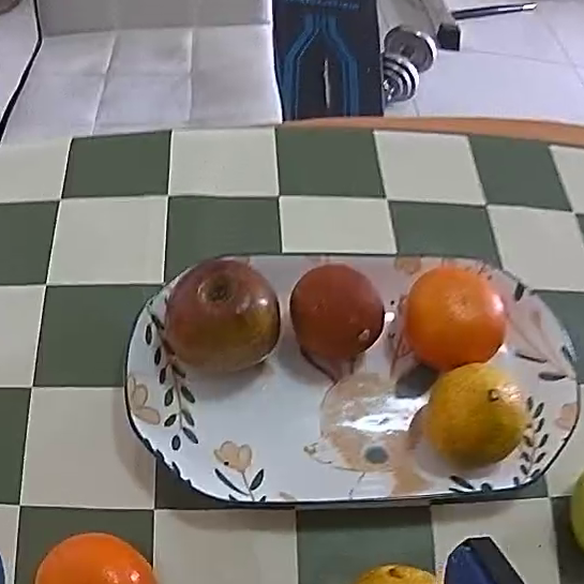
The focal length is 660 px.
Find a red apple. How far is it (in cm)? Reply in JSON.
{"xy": [222, 315], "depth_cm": 34.3}
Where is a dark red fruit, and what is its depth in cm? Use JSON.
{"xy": [337, 313], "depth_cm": 35.3}
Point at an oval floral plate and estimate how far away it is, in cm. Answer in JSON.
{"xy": [270, 463], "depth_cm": 36.2}
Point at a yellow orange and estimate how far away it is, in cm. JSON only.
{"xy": [476, 412], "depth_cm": 32.2}
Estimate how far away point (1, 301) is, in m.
0.420
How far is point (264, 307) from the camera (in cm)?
34.8
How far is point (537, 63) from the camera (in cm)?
161.8
